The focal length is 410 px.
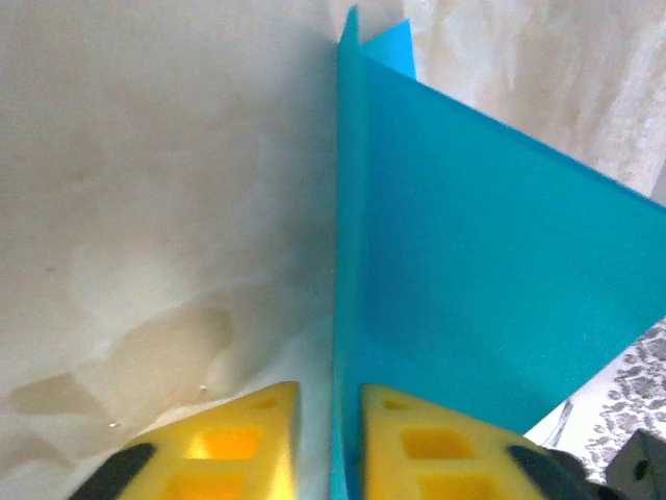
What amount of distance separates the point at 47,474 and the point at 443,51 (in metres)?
0.129

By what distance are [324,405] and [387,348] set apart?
0.038 m

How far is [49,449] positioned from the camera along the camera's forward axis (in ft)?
0.229

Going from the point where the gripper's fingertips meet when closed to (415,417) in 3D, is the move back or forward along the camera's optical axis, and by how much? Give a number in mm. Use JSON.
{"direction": "back", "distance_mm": 19}

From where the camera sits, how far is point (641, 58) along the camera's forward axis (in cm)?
25.1

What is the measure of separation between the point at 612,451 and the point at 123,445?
0.728 metres

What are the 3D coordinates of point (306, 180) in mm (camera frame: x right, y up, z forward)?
(-4, 16, 91)

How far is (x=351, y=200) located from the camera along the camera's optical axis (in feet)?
0.301

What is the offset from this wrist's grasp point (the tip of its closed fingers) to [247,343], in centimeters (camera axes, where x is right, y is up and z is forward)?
(-1.9, 1.4, 0.1)

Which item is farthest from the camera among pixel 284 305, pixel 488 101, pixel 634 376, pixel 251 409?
pixel 634 376

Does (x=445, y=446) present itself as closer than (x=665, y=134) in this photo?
Yes

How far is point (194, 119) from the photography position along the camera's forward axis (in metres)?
0.068

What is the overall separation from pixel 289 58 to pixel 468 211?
48 millimetres

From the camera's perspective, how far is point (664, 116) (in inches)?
14.52

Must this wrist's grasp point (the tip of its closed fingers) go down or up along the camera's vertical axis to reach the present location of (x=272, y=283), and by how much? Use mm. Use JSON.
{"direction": "up", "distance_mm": 27}

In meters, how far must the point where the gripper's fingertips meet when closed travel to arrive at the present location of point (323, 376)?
0.027

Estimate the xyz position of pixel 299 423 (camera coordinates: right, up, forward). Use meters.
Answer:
(-0.006, -0.037, 0.088)

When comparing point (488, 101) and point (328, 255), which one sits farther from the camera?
point (488, 101)

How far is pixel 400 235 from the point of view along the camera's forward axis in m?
0.092

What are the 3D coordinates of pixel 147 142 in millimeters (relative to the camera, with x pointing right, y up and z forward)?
(-28, 18, 64)

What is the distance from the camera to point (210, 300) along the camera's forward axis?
0.083 meters

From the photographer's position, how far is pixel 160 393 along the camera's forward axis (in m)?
0.082

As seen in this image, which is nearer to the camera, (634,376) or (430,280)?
(430,280)

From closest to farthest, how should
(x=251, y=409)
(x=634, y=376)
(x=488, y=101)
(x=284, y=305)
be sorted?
(x=251, y=409) < (x=284, y=305) < (x=488, y=101) < (x=634, y=376)

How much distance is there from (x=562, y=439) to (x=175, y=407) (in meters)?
0.728

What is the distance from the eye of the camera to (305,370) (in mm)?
114

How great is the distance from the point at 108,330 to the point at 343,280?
0.054 meters
